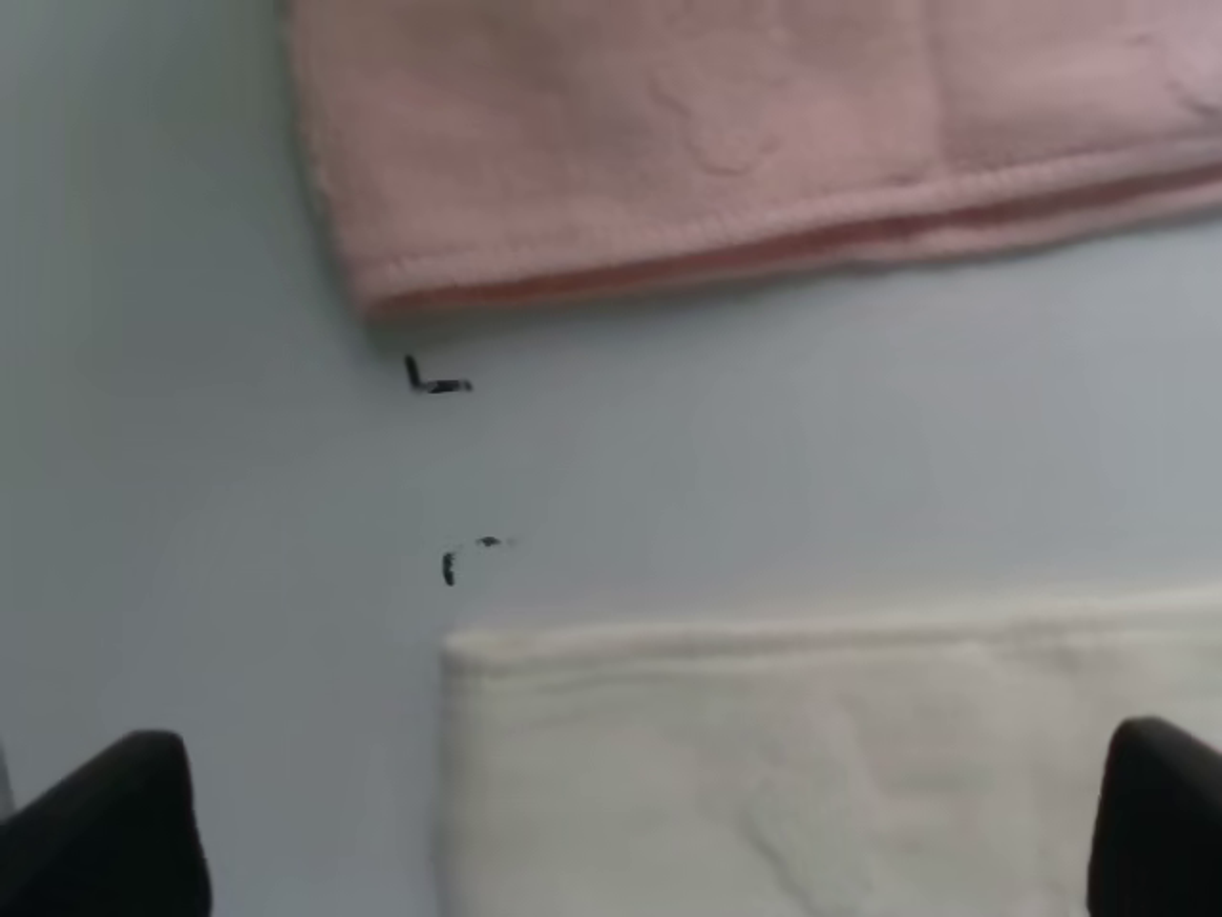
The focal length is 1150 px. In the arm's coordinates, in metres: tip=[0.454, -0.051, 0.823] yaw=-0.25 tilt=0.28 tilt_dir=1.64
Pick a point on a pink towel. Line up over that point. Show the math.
Pink towel: pixel (516, 151)
Spot straight below the gripper: (676, 566)
Error right in the image ~ -0.029 m
Error up in the image ~ 0.075 m
Image right, in the arm's axes = (cos(yaw), sin(yaw)) = (cos(-0.25), sin(-0.25)) = (0.969, -0.247)
Image up, in the arm's axes = (-sin(yaw), cos(yaw)) = (0.247, 0.969)
Move = error right * image right + error up * image up = -0.029 * (0.969, -0.247) + 0.075 * (0.247, 0.969) = (-0.010, 0.080) m
New position = tip + move = (0.454, -0.051) + (-0.010, 0.080) = (0.444, 0.029) m
Length of the move = sqrt((-0.010)**2 + 0.080**2) = 0.081 m
Lined up to begin with (within 0.02 m)? 0.081 >= 0.02, so no
